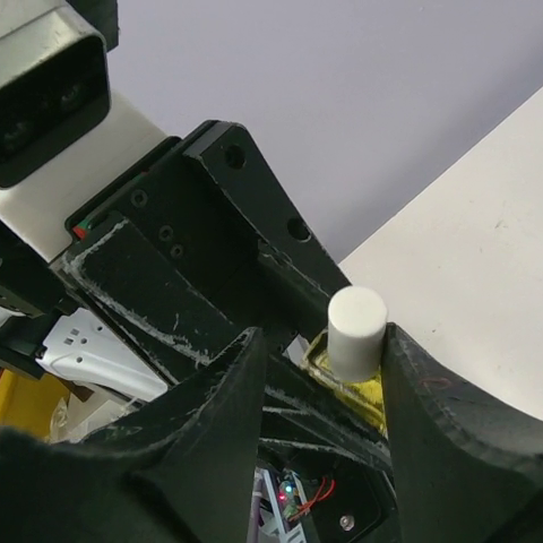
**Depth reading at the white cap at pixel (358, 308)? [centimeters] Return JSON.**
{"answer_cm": 12.8}

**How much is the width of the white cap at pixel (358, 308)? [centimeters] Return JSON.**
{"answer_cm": 1.4}

